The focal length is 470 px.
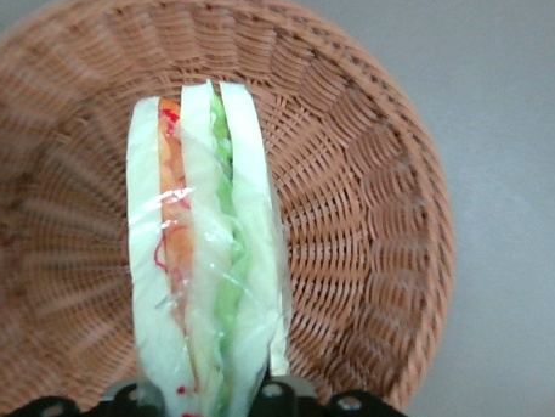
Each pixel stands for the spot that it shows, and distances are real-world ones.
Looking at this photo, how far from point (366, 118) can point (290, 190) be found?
62 mm

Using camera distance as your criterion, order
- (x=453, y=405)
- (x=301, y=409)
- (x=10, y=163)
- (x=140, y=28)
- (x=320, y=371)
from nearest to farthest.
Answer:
(x=301, y=409), (x=140, y=28), (x=10, y=163), (x=320, y=371), (x=453, y=405)

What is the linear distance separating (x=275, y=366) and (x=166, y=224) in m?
0.048

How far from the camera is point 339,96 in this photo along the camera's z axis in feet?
0.862

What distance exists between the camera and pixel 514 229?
30.9cm

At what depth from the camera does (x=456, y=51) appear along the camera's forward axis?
0.964 feet

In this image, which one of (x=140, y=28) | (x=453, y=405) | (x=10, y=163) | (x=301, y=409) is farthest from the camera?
(x=453, y=405)

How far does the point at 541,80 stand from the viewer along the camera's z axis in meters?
0.297

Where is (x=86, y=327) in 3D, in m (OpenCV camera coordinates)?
(-0.119, 0.074, 0.293)

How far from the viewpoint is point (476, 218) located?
1.009 feet

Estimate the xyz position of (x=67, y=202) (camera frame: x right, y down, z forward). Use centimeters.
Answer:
(-12.9, -0.4, 28.8)

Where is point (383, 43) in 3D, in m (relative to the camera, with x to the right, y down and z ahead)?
(0.066, -0.103, 0.292)

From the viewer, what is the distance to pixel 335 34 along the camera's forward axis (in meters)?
0.241

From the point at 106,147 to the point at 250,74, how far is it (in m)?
0.098

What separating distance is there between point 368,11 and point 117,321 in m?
0.248

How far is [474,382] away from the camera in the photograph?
0.322 meters

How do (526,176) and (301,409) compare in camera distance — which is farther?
(526,176)

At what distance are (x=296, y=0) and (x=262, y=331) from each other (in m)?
0.230

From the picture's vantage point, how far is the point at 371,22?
0.954 ft

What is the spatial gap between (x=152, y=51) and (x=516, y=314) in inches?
11.27

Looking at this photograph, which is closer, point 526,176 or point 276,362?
point 276,362

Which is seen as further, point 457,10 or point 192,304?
point 457,10

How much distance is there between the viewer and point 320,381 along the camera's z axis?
29.7 cm
